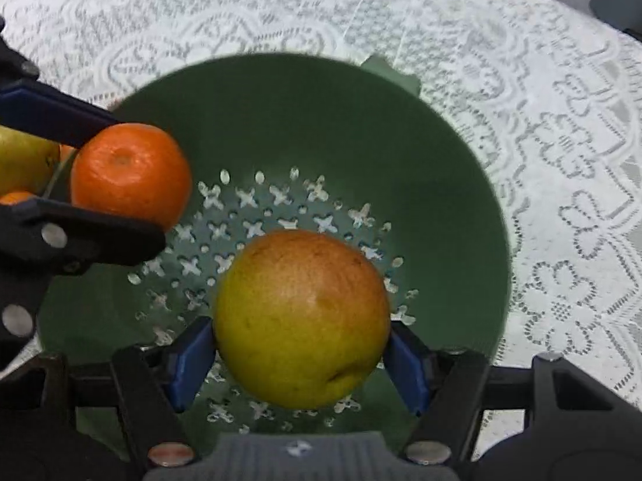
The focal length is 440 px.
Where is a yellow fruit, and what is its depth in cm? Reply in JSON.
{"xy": [302, 317], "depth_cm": 11.3}
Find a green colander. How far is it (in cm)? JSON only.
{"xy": [286, 138], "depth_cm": 24.5}
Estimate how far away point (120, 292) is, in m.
0.212
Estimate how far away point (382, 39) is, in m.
0.338
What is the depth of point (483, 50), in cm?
33.8
